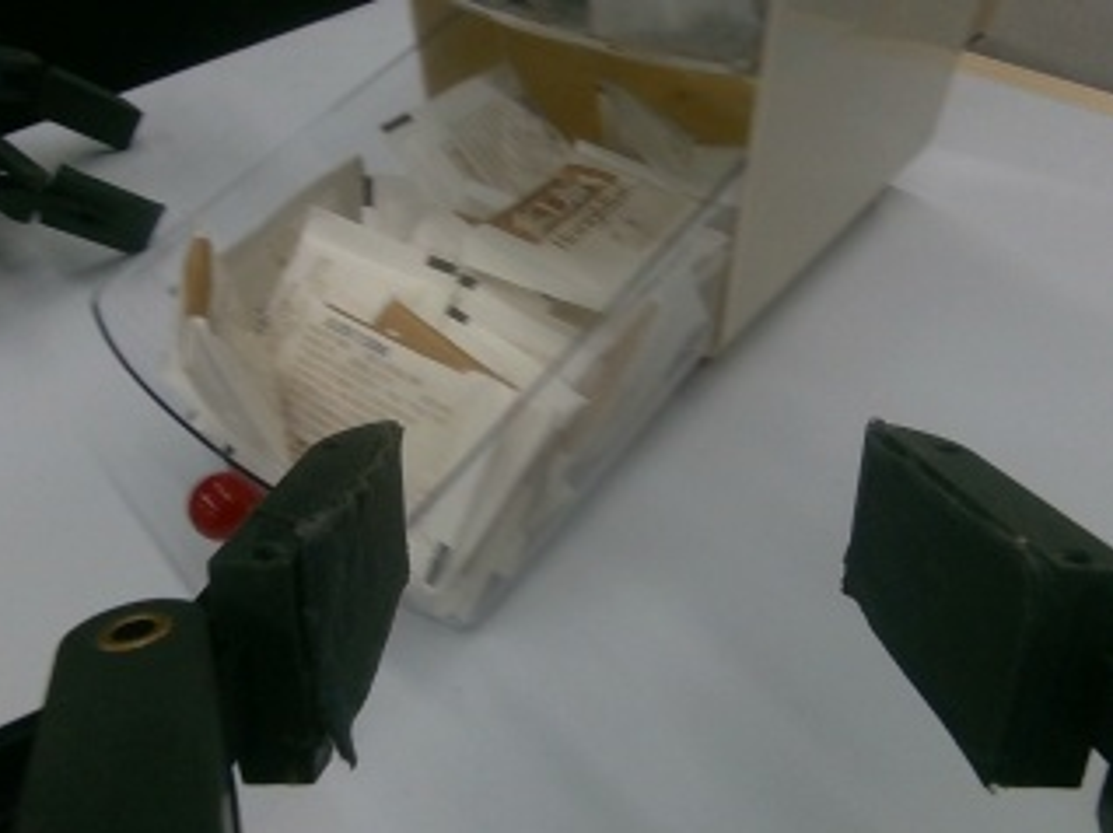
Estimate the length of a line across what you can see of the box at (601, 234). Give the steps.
Actual size ≈ 13.6 cm
Opposite edges: (409, 55), (724, 348)
Size in pixels = √((724 - 409)² + (348 - 55)²) = 430 px
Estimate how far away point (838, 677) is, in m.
0.184
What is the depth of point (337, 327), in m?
0.181
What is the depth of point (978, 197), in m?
0.308
